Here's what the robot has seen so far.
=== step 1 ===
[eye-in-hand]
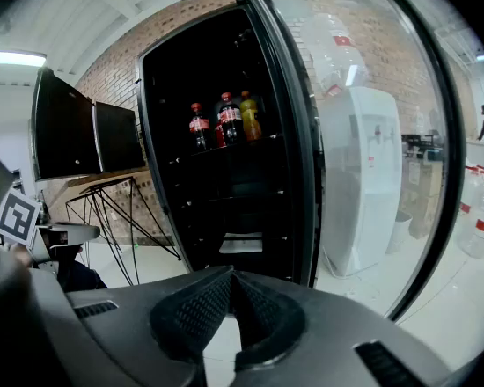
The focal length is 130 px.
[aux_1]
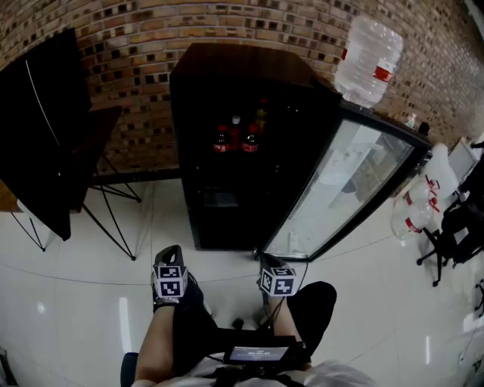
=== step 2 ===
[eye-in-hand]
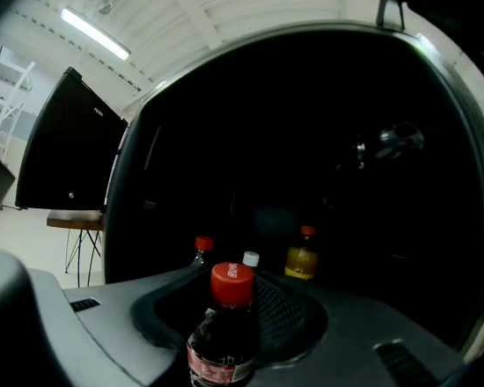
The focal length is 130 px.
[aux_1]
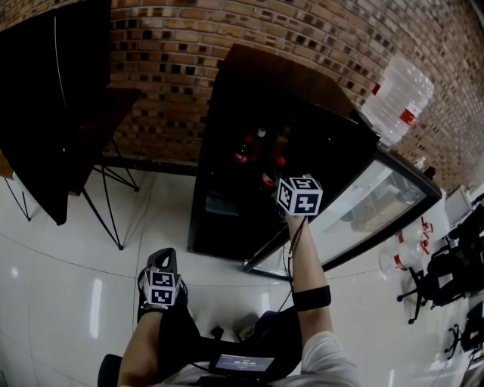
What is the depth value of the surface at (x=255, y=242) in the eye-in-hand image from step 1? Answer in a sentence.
The z-distance from the camera to the surface at (x=255, y=242) in the eye-in-hand image from step 1 is 21.9 inches.
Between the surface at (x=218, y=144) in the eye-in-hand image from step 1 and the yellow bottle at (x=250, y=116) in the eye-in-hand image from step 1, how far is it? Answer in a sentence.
The yellow bottle at (x=250, y=116) in the eye-in-hand image from step 1 and the surface at (x=218, y=144) in the eye-in-hand image from step 1 are 5.8 inches apart.
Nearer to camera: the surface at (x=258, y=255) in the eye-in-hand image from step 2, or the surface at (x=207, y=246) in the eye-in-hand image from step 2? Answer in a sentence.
Between the surface at (x=258, y=255) in the eye-in-hand image from step 2 and the surface at (x=207, y=246) in the eye-in-hand image from step 2, the one more in the foreground is the surface at (x=207, y=246) in the eye-in-hand image from step 2.
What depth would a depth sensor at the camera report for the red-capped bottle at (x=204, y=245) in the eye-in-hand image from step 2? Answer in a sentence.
The red-capped bottle at (x=204, y=245) in the eye-in-hand image from step 2 is at a depth of 7.1 inches.
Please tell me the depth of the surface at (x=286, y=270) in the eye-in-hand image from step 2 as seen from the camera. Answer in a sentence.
The scene depth at the surface at (x=286, y=270) in the eye-in-hand image from step 2 is 8.6 inches.
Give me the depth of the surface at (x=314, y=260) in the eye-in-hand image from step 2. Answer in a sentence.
The surface at (x=314, y=260) in the eye-in-hand image from step 2 is at a depth of 7.8 inches.
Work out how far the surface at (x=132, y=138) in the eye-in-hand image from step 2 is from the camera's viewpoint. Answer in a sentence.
The range from the camera to the surface at (x=132, y=138) in the eye-in-hand image from step 2 is 6.1 inches.
